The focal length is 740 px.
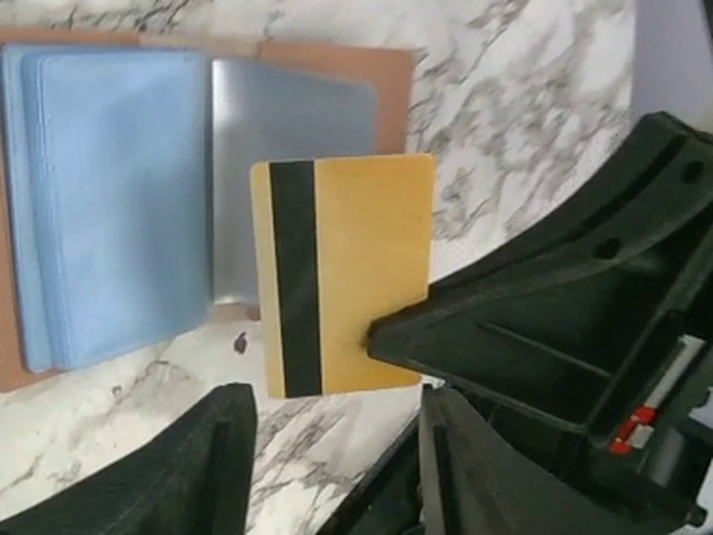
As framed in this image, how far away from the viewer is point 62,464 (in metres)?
0.249

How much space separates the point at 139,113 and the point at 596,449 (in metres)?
0.338

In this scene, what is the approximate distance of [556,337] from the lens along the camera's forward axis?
242mm

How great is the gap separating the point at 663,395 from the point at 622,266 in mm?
47

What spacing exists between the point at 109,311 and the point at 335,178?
0.286ft

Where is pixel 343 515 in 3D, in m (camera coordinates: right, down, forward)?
(-0.008, 0.143, 0.416)

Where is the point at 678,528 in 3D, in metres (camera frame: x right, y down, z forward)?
(0.187, 0.152, 0.413)

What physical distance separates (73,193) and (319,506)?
0.758 feet

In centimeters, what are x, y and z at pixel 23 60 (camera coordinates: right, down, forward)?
(-8.9, -5.5, 19.9)

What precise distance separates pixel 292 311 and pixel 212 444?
0.122 metres

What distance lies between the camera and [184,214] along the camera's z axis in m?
0.252

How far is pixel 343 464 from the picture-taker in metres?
0.395

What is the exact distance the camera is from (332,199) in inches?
8.40

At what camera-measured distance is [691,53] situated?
1.975 ft

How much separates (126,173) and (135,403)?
0.089 meters

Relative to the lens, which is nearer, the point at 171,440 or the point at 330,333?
the point at 171,440

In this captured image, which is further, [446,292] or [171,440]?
[446,292]

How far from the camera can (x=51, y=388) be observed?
9.39 inches

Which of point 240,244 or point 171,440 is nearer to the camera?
point 171,440

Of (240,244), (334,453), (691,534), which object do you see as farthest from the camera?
(691,534)

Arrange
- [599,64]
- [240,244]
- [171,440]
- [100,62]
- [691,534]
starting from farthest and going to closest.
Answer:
[599,64]
[691,534]
[240,244]
[100,62]
[171,440]

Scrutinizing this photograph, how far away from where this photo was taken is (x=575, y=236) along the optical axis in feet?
0.783

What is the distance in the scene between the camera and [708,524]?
413mm
